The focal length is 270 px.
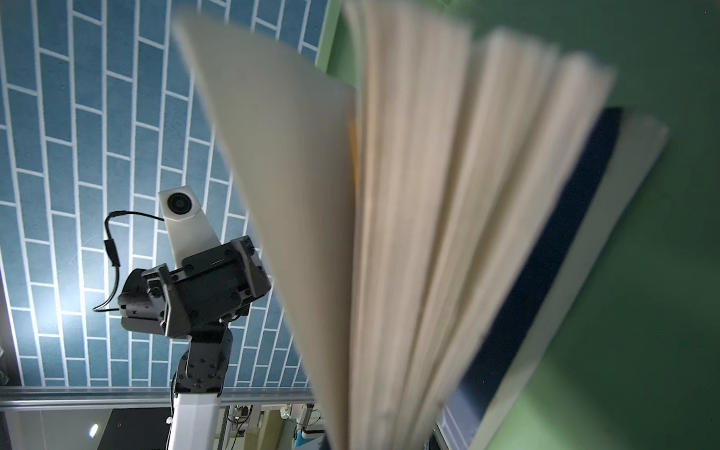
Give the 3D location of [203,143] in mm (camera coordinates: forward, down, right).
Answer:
(532, -145, -300)

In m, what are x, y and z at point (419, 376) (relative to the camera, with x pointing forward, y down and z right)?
(0.069, 0.038, 0.016)

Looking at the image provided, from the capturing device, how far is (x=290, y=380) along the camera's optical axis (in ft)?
2.619

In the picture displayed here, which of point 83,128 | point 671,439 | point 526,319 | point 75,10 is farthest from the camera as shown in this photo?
point 83,128

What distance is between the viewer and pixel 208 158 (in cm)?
54.2

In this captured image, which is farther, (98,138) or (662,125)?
(98,138)

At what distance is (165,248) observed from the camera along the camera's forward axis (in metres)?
0.580

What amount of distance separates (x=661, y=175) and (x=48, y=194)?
0.775m

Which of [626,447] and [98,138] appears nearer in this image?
[626,447]

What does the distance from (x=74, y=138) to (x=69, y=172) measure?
61 millimetres

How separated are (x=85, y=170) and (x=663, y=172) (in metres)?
0.725

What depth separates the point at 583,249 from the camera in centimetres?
8.0

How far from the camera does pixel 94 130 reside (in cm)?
48.7

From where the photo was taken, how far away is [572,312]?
0.088 metres

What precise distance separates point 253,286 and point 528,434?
0.826 ft

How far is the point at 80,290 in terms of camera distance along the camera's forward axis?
22.43 inches

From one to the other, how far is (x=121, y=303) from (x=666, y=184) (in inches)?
16.33

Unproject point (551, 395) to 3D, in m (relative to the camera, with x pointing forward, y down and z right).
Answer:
(0.087, 0.054, 0.065)

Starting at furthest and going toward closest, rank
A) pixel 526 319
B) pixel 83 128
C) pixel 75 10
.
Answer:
pixel 83 128 > pixel 75 10 > pixel 526 319

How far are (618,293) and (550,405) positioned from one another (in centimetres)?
4.2

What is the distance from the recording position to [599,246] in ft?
0.265

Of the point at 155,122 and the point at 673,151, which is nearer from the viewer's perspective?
the point at 673,151

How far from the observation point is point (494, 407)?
97 millimetres
